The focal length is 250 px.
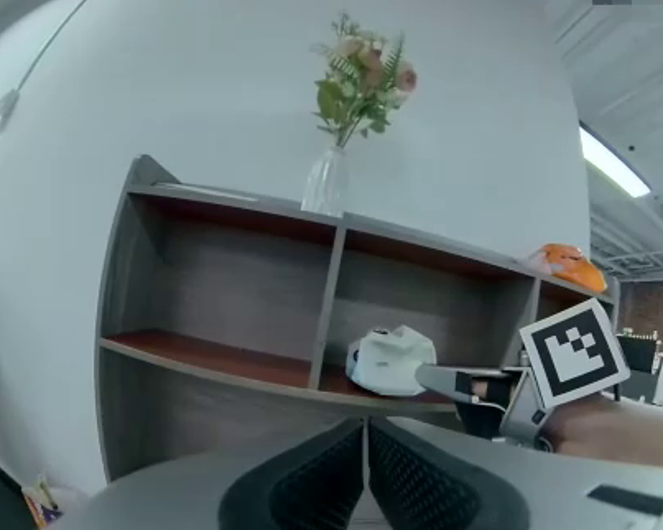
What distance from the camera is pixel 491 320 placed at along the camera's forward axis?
0.40 meters

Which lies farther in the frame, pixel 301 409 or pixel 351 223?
pixel 301 409

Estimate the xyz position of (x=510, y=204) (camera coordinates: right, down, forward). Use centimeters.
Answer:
(39.6, -14.5, 46.8)

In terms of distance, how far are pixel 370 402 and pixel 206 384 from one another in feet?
0.99

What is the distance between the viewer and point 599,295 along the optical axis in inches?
12.03

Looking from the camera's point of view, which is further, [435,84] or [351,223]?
[435,84]

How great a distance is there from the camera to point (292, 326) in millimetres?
416

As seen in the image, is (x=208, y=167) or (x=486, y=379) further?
(x=208, y=167)

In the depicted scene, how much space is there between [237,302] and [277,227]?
14.8 centimetres

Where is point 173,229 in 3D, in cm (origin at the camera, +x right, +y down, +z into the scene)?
(-28.6, -6.7, 42.3)

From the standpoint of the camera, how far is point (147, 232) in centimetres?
36.8

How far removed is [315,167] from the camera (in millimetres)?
369

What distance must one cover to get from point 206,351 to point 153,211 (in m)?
0.24

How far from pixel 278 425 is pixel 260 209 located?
36.3 cm

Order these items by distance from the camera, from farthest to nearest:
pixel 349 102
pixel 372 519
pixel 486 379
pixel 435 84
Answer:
1. pixel 435 84
2. pixel 372 519
3. pixel 349 102
4. pixel 486 379

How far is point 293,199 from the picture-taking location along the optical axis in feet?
1.49

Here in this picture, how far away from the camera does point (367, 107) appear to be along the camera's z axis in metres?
0.35

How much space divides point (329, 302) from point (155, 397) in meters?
0.40

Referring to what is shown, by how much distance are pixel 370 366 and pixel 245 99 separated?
56.9 centimetres

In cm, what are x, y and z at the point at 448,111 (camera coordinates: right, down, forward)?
(25.6, -36.4, 49.3)

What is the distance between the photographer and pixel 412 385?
251 mm

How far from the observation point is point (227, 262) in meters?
0.43

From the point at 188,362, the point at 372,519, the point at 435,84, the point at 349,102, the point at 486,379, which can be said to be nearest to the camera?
the point at 486,379
